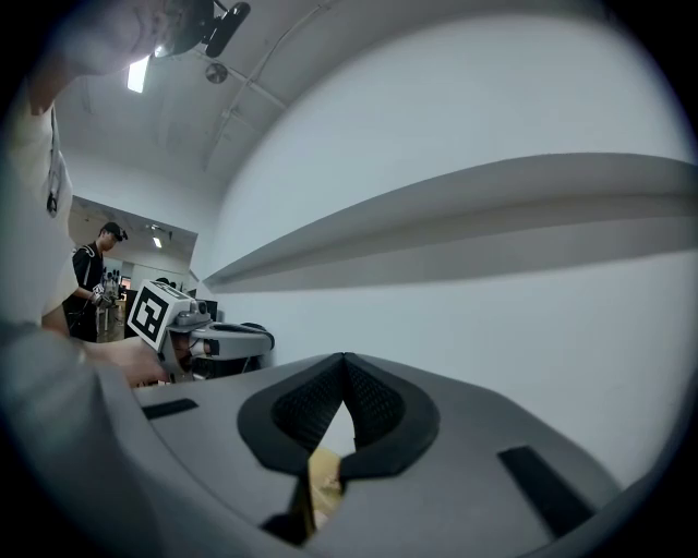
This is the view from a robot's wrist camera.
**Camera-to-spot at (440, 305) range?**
about 0.362 metres

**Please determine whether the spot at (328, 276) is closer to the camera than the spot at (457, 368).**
no

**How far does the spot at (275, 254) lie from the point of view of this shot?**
about 0.745 metres

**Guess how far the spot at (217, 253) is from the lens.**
about 1.369 metres

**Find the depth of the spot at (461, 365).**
about 0.301 metres

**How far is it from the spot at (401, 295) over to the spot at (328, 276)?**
about 0.286 metres

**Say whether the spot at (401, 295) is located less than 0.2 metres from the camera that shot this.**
no

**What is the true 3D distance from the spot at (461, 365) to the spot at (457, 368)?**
about 0.013 metres

